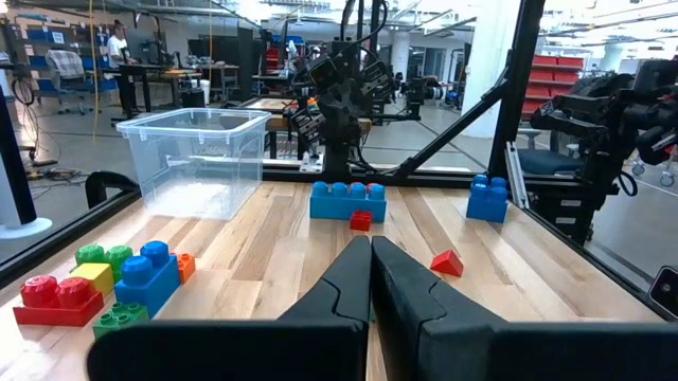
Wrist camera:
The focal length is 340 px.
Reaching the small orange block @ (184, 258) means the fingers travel 20 cm left, 15 cm down and 26 cm forward.
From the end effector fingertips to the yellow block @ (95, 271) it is 36 cm.
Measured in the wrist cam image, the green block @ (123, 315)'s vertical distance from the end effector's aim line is 16 cm down.
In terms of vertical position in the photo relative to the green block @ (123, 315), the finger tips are further up.
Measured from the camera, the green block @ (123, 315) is 31 cm away.
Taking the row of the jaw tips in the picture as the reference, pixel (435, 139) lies above it.
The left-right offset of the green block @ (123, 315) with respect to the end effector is 21 cm left.
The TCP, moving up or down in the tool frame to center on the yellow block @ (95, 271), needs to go 14 cm down.
